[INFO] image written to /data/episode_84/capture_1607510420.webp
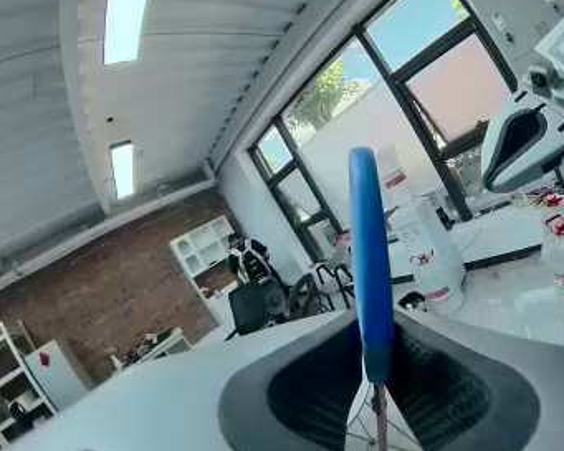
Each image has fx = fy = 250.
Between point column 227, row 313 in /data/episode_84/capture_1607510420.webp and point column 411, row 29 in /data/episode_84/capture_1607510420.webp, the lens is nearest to point column 411, row 29 in /data/episode_84/capture_1607510420.webp.
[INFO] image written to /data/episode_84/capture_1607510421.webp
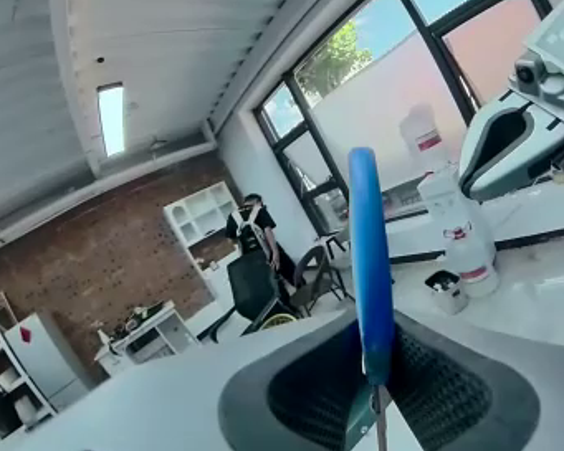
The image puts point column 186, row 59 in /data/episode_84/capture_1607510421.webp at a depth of 268cm.
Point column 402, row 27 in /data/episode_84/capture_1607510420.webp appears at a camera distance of 191cm.
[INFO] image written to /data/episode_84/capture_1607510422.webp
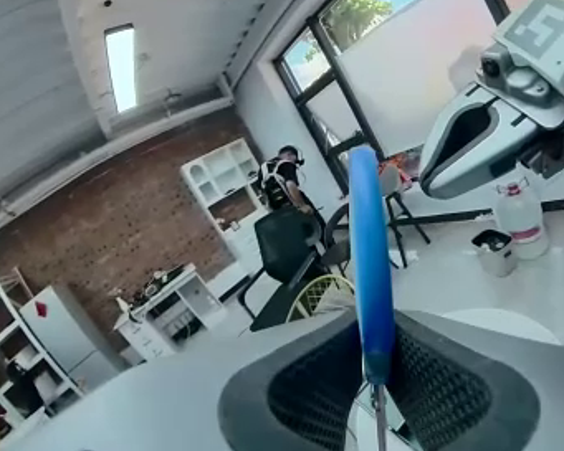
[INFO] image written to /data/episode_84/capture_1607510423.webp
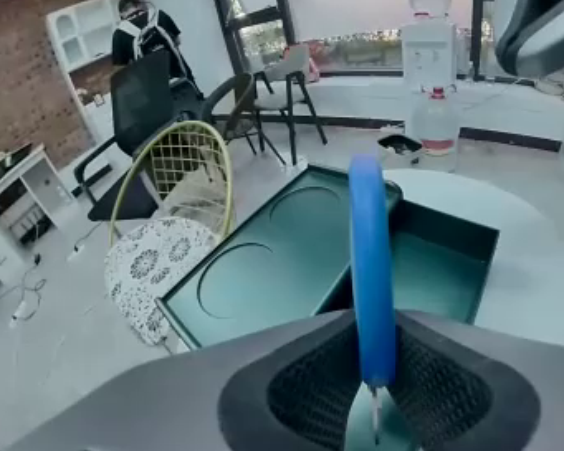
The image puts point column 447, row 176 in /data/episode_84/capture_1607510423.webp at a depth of 38cm.
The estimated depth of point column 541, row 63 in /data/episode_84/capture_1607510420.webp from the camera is 12cm.
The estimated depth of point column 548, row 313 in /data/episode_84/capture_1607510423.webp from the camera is 17cm.
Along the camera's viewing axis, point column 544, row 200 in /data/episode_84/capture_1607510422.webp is 139cm out.
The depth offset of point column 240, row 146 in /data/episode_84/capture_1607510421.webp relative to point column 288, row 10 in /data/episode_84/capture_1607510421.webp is 227cm.
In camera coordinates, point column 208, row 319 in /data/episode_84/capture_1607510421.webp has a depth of 462cm.
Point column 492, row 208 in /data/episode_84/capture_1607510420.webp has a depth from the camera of 200cm.
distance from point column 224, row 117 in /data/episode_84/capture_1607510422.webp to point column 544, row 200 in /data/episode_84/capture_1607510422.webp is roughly 506cm
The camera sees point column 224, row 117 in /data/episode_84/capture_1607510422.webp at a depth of 464cm.
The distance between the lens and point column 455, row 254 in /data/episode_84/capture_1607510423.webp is 25cm.
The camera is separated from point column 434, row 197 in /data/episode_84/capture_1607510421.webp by 181cm.
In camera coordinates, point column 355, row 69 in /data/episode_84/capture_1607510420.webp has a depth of 259cm.
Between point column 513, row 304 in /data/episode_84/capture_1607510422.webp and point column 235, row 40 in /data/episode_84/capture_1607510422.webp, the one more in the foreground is point column 513, row 304 in /data/episode_84/capture_1607510422.webp.
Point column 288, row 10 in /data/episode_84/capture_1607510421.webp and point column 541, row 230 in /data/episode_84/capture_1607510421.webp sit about 347cm from each other.
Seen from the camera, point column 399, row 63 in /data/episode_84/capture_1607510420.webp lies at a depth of 214cm.
